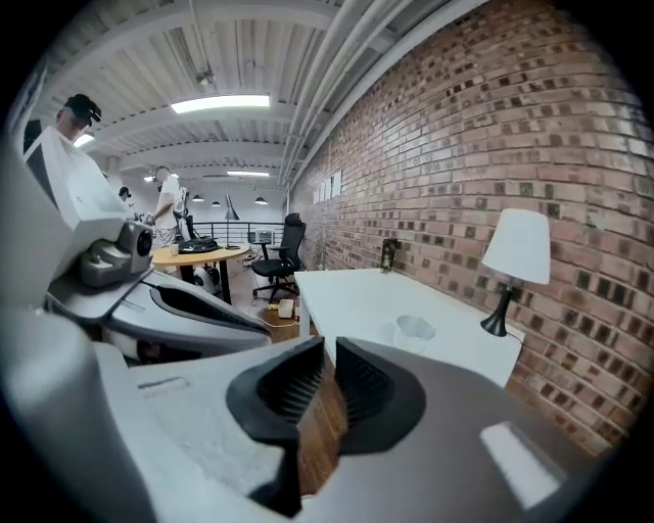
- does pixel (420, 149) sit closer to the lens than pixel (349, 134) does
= yes
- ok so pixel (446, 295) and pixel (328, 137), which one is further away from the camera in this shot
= pixel (328, 137)
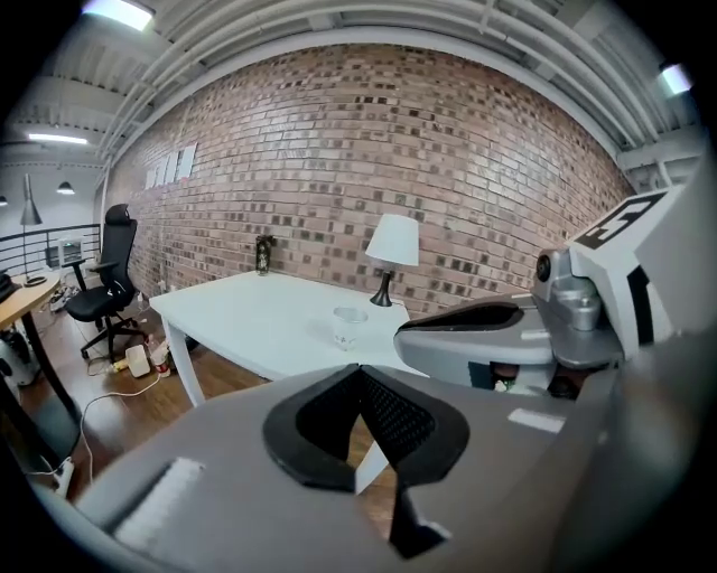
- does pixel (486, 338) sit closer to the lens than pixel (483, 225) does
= yes
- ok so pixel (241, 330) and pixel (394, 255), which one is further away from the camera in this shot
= pixel (394, 255)
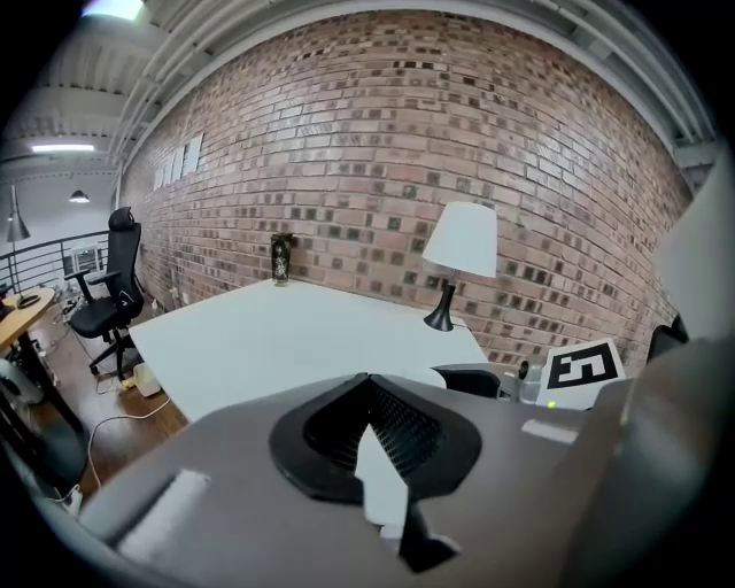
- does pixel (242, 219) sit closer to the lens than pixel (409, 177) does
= no
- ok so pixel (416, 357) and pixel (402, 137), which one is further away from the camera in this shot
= pixel (402, 137)
